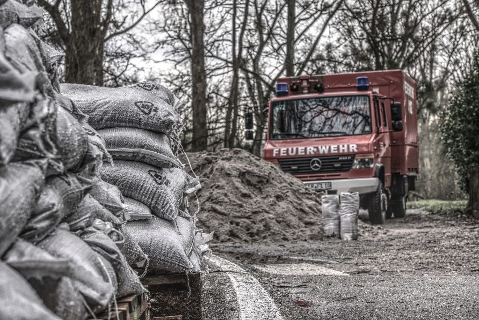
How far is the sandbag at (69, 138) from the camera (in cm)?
251.0
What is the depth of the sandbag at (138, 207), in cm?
422.3
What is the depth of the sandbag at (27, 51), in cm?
229.9
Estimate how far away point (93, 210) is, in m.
2.77
